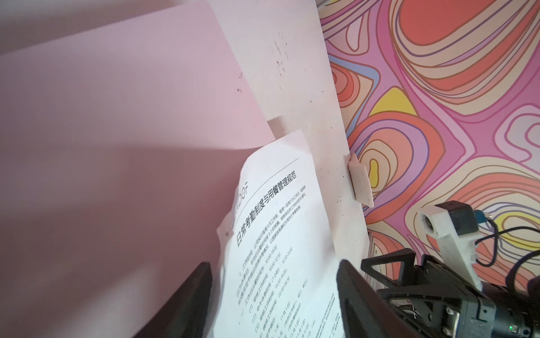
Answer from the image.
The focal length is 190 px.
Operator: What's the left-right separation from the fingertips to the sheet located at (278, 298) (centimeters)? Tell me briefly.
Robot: Something like 0.7 cm to the right.
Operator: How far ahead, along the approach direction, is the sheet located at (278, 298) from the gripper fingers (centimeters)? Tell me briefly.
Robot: 3.1 cm more.
